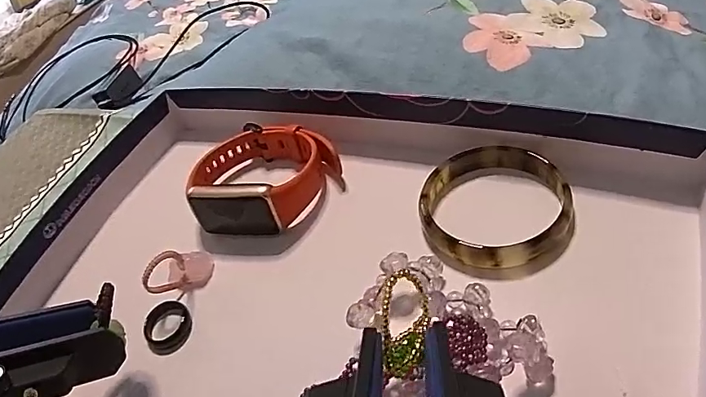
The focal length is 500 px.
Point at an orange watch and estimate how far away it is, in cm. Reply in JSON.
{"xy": [235, 209], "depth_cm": 20.7}
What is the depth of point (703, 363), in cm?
14.0
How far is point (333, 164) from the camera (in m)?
0.23
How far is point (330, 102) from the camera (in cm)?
24.0
